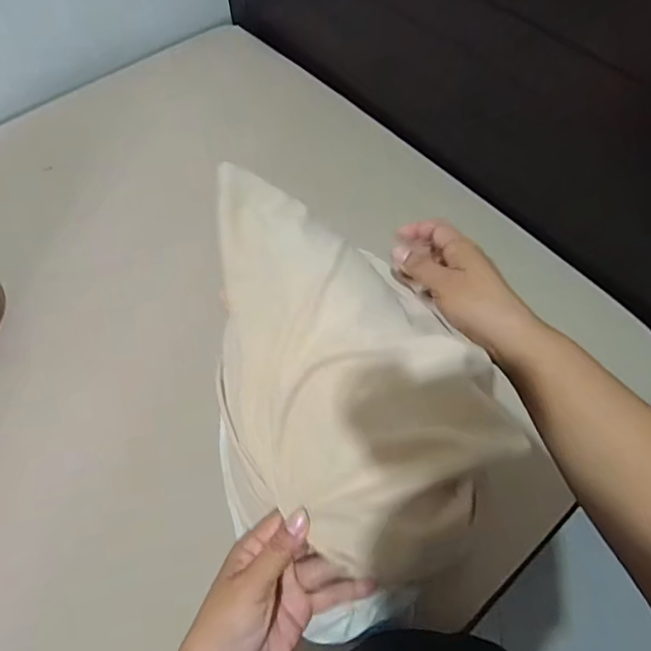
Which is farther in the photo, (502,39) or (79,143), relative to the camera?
(79,143)

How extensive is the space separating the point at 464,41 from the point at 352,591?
3.305ft

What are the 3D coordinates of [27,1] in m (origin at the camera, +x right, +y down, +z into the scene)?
(-0.924, -1.004, 1.435)

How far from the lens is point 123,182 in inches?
54.63

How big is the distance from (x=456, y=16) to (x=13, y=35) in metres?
1.371

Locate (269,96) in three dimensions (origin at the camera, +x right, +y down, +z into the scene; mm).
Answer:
(-167, -685, 1394)

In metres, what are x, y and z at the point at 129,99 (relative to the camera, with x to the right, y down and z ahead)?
(-0.560, -0.647, 1.330)

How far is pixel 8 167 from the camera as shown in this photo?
1.258 m

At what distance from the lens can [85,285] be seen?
1.086 metres

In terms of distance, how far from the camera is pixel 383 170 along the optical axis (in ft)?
4.314

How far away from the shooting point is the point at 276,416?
344 mm

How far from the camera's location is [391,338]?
13.15 inches

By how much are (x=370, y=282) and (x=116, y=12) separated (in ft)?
5.607

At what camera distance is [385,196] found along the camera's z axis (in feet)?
4.360

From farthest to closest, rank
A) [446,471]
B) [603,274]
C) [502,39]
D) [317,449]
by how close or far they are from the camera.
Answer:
1. [603,274]
2. [502,39]
3. [317,449]
4. [446,471]

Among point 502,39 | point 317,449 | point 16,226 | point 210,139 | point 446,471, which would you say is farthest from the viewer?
point 210,139

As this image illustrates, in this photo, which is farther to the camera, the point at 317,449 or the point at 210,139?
the point at 210,139

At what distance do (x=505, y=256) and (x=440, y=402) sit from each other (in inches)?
37.25

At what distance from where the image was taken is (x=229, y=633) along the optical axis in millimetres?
302

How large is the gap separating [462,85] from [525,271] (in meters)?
0.452

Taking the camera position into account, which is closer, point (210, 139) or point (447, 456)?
point (447, 456)

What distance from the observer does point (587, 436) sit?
323 millimetres

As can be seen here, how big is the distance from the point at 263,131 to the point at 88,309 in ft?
2.535
